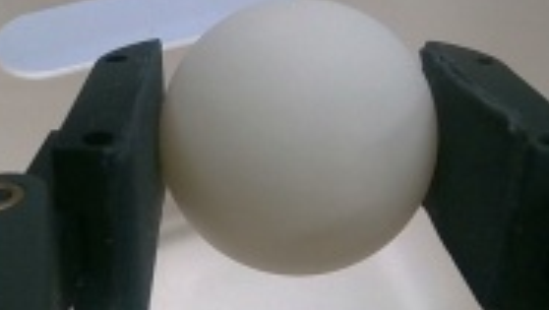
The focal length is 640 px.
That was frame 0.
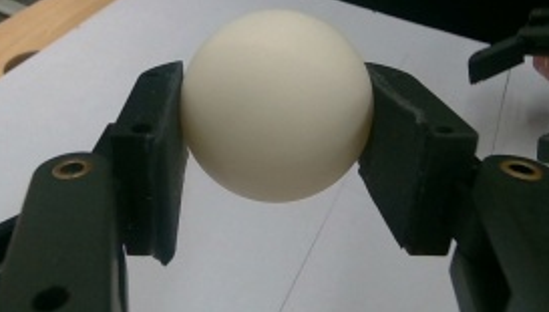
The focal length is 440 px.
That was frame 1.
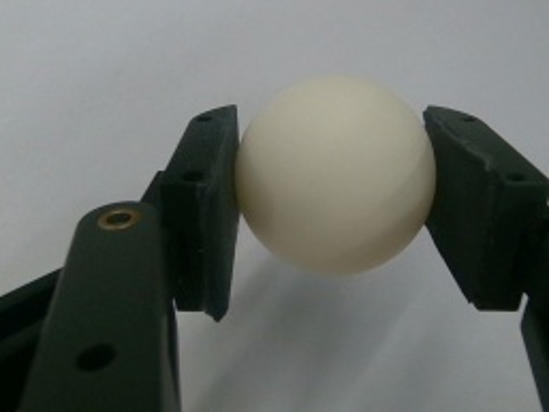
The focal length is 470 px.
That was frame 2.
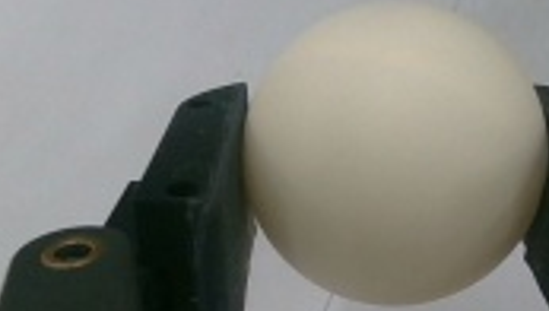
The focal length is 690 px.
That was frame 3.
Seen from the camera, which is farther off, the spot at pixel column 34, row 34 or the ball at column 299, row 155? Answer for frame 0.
The spot at pixel column 34, row 34
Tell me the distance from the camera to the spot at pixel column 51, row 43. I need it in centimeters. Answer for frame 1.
39.6 centimeters
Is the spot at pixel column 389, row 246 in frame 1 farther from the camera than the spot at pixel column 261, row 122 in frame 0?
Yep
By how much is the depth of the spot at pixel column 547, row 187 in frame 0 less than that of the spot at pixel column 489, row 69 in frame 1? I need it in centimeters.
24.9 centimeters
